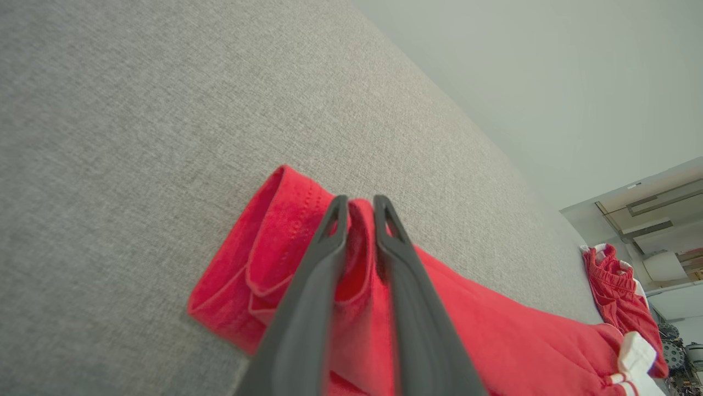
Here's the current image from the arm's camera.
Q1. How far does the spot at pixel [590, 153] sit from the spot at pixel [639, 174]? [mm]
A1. Approximately 151 mm.

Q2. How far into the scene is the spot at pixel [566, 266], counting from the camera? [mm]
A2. Approximately 338 mm.

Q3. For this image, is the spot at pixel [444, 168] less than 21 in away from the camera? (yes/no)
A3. Yes.

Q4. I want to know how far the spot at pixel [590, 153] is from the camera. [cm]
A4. Approximately 68 cm.

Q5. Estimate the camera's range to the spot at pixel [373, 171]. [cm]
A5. Approximately 18 cm.

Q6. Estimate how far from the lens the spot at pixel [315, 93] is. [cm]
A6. Approximately 18 cm.

